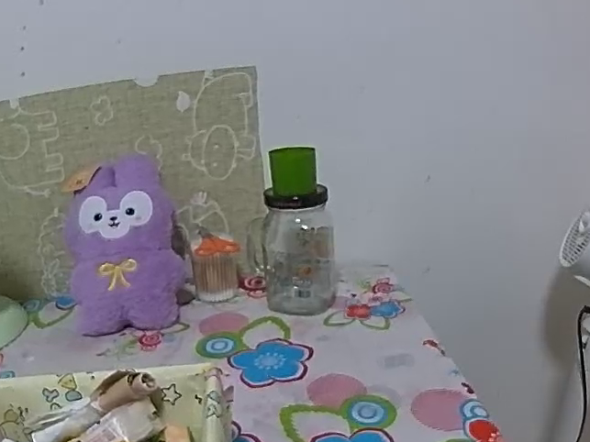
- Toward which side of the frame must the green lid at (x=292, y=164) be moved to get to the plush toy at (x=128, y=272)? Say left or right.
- Left
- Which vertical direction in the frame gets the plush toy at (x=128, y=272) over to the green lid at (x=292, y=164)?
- Up
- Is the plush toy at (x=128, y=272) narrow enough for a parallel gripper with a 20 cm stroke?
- Yes
